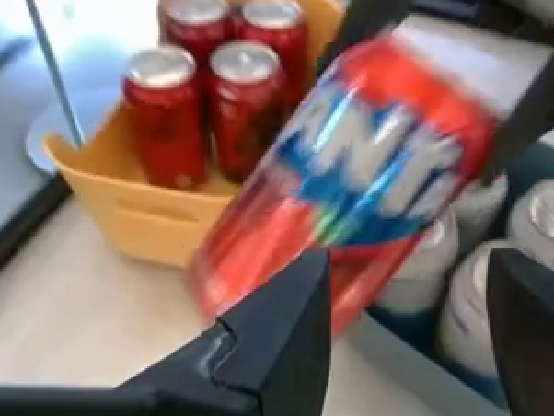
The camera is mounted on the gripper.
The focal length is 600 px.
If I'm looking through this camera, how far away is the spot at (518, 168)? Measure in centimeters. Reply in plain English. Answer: The distance between the lens and the spot at (518, 168) is 44.5cm.
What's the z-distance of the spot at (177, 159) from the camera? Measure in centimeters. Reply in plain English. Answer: The spot at (177, 159) sits 52.5cm from the camera.
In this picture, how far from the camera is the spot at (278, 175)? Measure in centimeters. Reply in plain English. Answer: From where the picture was taken, the spot at (278, 175) is about 19.3cm away.
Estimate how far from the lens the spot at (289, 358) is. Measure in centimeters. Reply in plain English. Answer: The spot at (289, 358) lies at roughly 7.2cm from the camera.
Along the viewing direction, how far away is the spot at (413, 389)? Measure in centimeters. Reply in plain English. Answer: The depth of the spot at (413, 389) is 43.0cm.
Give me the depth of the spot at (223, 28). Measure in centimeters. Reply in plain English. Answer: The spot at (223, 28) is at a depth of 53.5cm.
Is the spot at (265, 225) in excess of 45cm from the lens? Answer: No.
